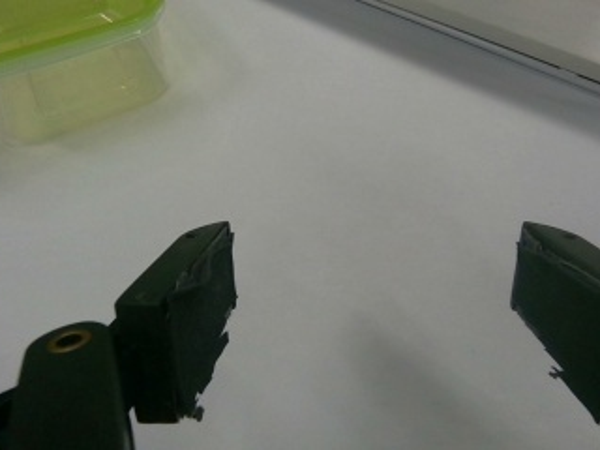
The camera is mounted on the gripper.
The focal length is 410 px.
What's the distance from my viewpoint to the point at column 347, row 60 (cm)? about 24.2 cm
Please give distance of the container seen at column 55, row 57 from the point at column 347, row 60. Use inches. about 5.8 in
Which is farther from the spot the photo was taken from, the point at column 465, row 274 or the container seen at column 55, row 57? the container seen at column 55, row 57
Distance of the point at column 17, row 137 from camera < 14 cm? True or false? false
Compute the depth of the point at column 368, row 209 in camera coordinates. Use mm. about 178 mm
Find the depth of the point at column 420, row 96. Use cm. about 21.9 cm
